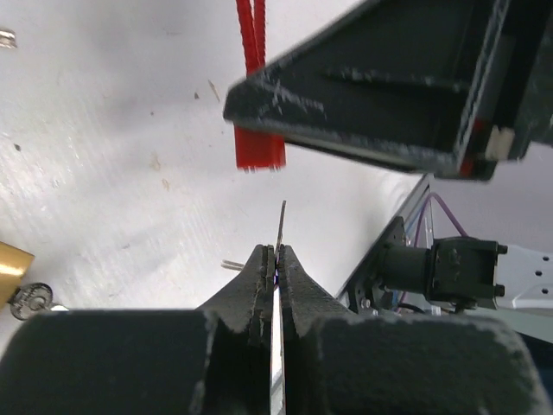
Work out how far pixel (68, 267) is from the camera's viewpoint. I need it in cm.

15.6 cm

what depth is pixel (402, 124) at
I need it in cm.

11.1 cm

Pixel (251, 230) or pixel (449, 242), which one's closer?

pixel (251, 230)

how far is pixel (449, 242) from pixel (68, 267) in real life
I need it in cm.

39.4 cm

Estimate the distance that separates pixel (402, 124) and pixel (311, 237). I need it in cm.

22.4 cm

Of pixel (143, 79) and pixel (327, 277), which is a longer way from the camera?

pixel (327, 277)

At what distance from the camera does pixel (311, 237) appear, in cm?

32.9 cm

